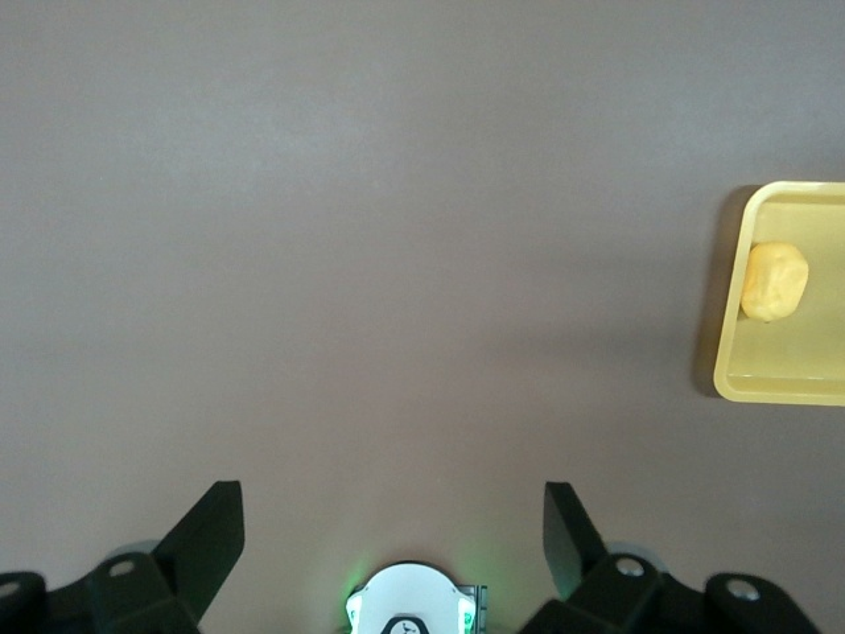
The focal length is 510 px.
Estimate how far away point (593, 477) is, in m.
0.684
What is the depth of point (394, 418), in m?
0.678
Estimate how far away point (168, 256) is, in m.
0.640
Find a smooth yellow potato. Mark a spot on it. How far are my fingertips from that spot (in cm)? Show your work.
Where the fingertips would meet: at (394, 516), depth ≈ 16.4 cm
Smooth yellow potato: at (779, 270), depth ≈ 57.3 cm
Ahead = object depth − fingertip depth = 57.3 − 16.4 = 40.9 cm
Right of the fingertips ≈ 40.9 cm
Down from the fingertips ≈ -12.2 cm
Straight-line distance = √(ahead² + right² + down²) = √(40.9² + 40.9² + (-12.2)²) = 59.1 cm
